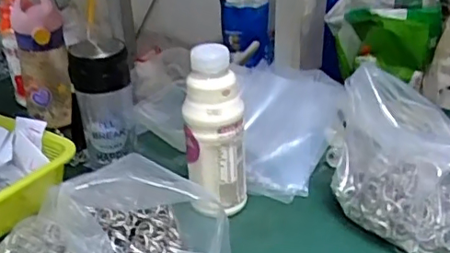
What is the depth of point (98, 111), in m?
0.647
